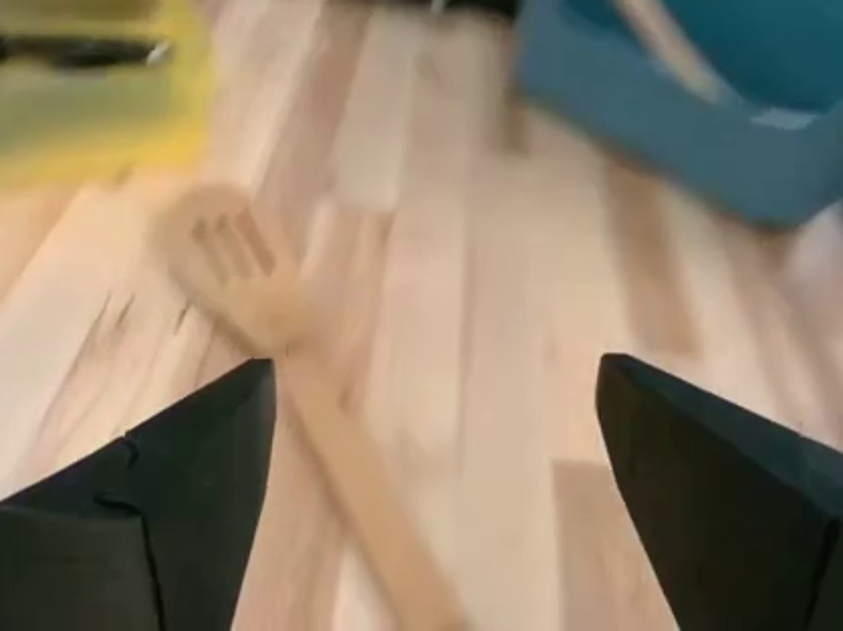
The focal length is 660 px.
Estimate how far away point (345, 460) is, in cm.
27.9
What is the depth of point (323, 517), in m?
0.262
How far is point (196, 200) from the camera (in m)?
0.372
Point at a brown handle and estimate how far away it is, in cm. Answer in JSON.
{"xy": [412, 579], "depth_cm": 24.9}
